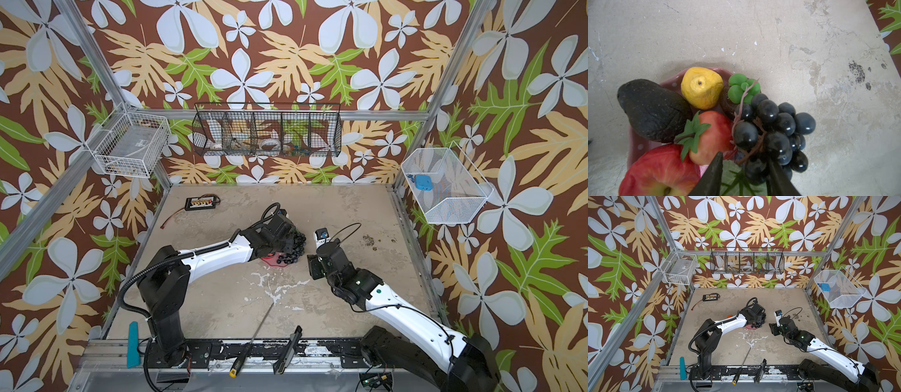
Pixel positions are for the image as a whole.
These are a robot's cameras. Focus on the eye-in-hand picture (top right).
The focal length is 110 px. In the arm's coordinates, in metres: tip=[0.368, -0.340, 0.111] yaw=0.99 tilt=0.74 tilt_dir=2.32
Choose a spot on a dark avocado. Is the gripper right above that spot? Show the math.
Dark avocado: pixel (654, 110)
Where the gripper would land: (742, 160)
Offset right in the picture ≈ -0.087 m
Offset up in the picture ≈ 0.043 m
Picture right, in the arm's axes = (cos(yaw), sin(yaw)) = (cos(0.99), sin(0.99)) = (0.549, 0.836)
Picture up, in the arm's axes = (-sin(yaw), cos(yaw)) = (-0.836, 0.549)
Move = offset right * picture right + offset up * picture up = -0.087 * (0.549, 0.836) + 0.043 * (-0.836, 0.549) = (-0.084, -0.049) m
New position = tip + move = (0.368, -0.340) + (-0.084, -0.049) = (0.284, -0.389) m
Length of the move = sqrt((-0.084)^2 + (-0.049)^2) = 0.097 m
Lined up (within 0.02 m)? 0.097 >= 0.02, so no
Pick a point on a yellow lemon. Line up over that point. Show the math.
Yellow lemon: pixel (701, 88)
Where the gripper would land: (742, 160)
Offset right in the picture ≈ -0.043 m
Offset up in the picture ≈ 0.067 m
Picture right, in the arm's axes = (cos(yaw), sin(yaw)) = (cos(0.99), sin(0.99)) = (0.549, 0.836)
Picture up, in the arm's axes = (-sin(yaw), cos(yaw)) = (-0.836, 0.549)
Move = offset right * picture right + offset up * picture up = -0.043 * (0.549, 0.836) + 0.067 * (-0.836, 0.549) = (-0.080, 0.001) m
New position = tip + move = (0.368, -0.340) + (-0.080, 0.001) = (0.288, -0.339) m
Length of the move = sqrt((-0.080)^2 + 0.001^2) = 0.080 m
Lined up already (within 0.02 m)? 0.080 >= 0.02, so no
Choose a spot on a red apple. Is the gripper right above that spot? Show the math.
Red apple: pixel (659, 171)
Where the gripper would land: (742, 160)
Offset right in the picture ≈ -0.071 m
Offset up in the picture ≈ -0.008 m
Picture right, in the arm's axes = (cos(yaw), sin(yaw)) = (cos(0.99), sin(0.99)) = (0.549, 0.836)
Picture up, in the arm's axes = (-sin(yaw), cos(yaw)) = (-0.836, 0.549)
Move = offset right * picture right + offset up * picture up = -0.071 * (0.549, 0.836) + (-0.008) * (-0.836, 0.549) = (-0.032, -0.064) m
New position = tip + move = (0.368, -0.340) + (-0.032, -0.064) = (0.336, -0.404) m
Length of the move = sqrt((-0.032)^2 + (-0.064)^2) = 0.072 m
Lined up (within 0.02 m)? 0.072 >= 0.02, so no
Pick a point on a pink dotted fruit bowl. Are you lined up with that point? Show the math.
Pink dotted fruit bowl: pixel (637, 147)
Where the gripper would land: (742, 160)
Offset right in the picture ≈ -0.122 m
Offset up in the picture ≈ 0.004 m
Picture right, in the arm's axes = (cos(yaw), sin(yaw)) = (cos(0.99), sin(0.99)) = (0.549, 0.836)
Picture up, in the arm's axes = (-sin(yaw), cos(yaw)) = (-0.836, 0.549)
Move = offset right * picture right + offset up * picture up = -0.122 * (0.549, 0.836) + 0.004 * (-0.836, 0.549) = (-0.070, -0.100) m
New position = tip + move = (0.368, -0.340) + (-0.070, -0.100) = (0.298, -0.440) m
Length of the move = sqrt((-0.070)^2 + (-0.100)^2) = 0.122 m
Lined up (within 0.02 m)? 0.122 >= 0.02, so no
